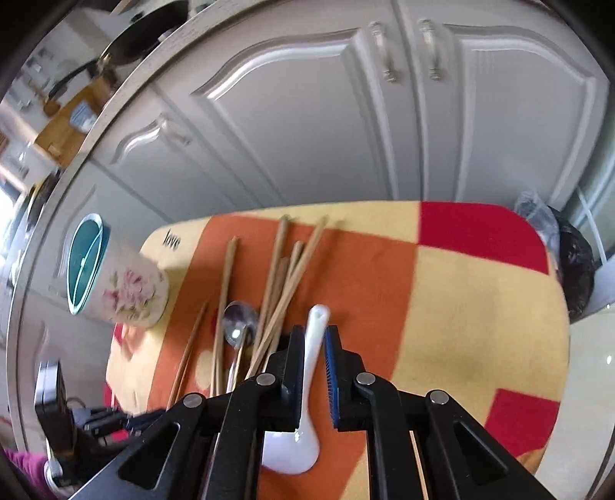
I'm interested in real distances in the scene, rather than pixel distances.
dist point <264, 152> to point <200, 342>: 415 millimeters
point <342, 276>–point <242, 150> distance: 423 millimeters
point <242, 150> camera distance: 464 millimeters
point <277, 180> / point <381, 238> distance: 434 millimeters
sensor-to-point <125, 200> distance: 625 millimeters
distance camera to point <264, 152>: 467 millimeters
